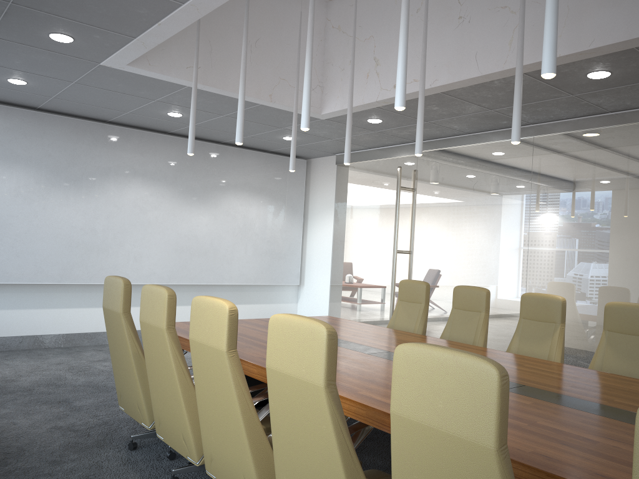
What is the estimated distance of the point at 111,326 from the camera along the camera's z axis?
4.36 meters

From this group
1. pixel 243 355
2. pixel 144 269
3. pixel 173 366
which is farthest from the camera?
pixel 144 269

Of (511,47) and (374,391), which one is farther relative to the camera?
(511,47)

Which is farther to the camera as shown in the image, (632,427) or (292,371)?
(632,427)

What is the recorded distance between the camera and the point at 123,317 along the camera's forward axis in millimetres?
4129

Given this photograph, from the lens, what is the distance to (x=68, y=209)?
8.22 m

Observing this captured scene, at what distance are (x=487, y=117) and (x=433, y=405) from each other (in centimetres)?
592

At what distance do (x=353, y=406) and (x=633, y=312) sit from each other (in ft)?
9.49

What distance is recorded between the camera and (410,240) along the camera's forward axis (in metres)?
8.87

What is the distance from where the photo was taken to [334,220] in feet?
34.0

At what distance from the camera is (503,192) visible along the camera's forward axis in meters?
7.61

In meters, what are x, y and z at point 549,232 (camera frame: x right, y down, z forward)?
(2.93, -0.09, 7.06)

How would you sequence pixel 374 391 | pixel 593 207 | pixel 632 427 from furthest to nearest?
pixel 593 207 > pixel 374 391 > pixel 632 427

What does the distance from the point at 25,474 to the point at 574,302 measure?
236 inches

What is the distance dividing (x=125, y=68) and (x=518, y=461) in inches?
210

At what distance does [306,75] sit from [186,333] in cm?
243

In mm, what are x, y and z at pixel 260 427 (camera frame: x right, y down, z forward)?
(-316, 1007, 2963)

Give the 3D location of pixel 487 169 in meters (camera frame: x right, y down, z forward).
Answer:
(2.38, -0.98, 7.83)

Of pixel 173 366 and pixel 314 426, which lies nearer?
pixel 314 426

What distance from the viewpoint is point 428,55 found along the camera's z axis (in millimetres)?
5953

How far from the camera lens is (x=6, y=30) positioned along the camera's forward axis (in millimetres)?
4965

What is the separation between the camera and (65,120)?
816cm

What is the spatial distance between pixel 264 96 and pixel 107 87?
189cm
